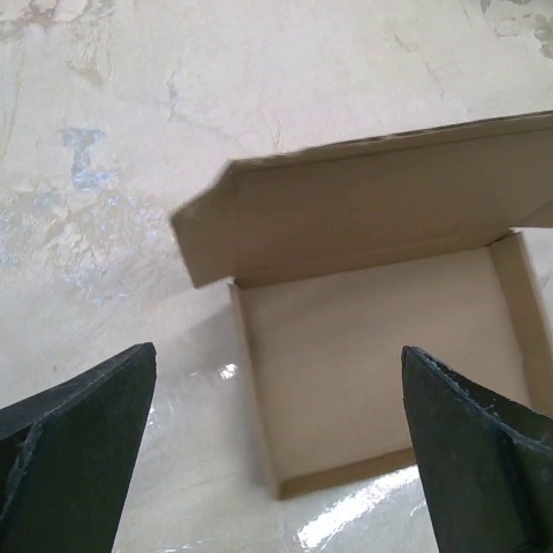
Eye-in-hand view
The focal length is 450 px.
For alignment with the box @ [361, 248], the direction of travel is right.
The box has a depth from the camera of 27.6 cm.
